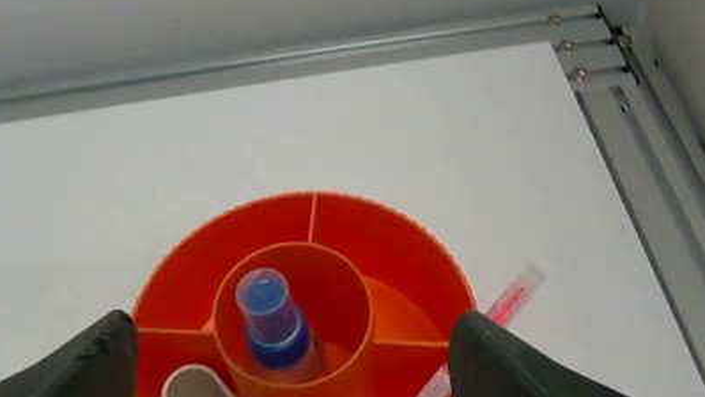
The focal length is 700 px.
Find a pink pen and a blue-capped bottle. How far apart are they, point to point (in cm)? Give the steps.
Pink pen: at (433, 396), depth ≈ 27.2 cm
Blue-capped bottle: at (280, 337), depth ≈ 23.6 cm
Difference in the image plane ≈ 6.5 cm
Depth difference = 27.2 - 23.6 = 3.6 cm
Straight-line distance = √(difference in the image plane² + depth difference²) = √(6.5² + 3.6²) = 7.4 cm
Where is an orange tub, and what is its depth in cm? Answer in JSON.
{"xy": [406, 275], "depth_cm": 34.4}
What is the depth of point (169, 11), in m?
0.524
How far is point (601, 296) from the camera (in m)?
0.383
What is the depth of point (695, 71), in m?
0.495
